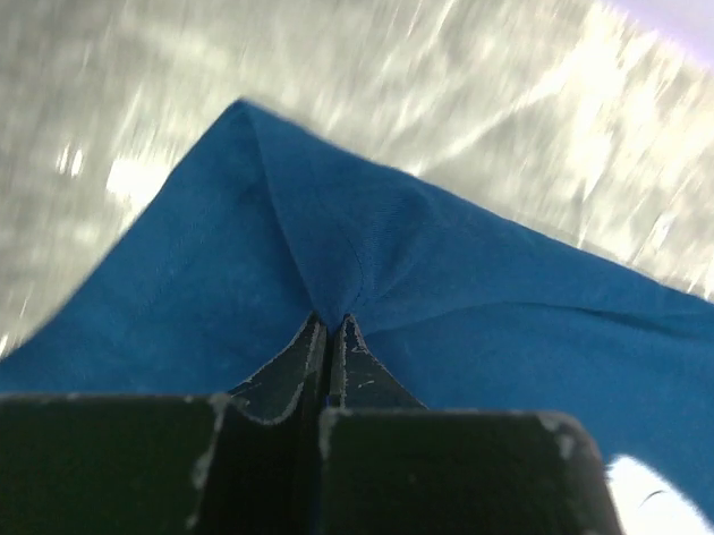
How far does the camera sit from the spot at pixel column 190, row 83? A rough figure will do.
About 176 millimeters

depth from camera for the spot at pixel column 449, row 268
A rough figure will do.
About 201 millimeters

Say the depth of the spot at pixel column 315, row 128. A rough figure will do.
About 191 millimeters

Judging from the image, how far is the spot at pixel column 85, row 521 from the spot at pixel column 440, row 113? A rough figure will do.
About 206 millimeters

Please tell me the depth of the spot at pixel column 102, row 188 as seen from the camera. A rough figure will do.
About 172 millimeters

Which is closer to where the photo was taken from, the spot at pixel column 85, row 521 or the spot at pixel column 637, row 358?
The spot at pixel column 85, row 521

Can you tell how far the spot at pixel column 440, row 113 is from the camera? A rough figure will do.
About 205 millimeters

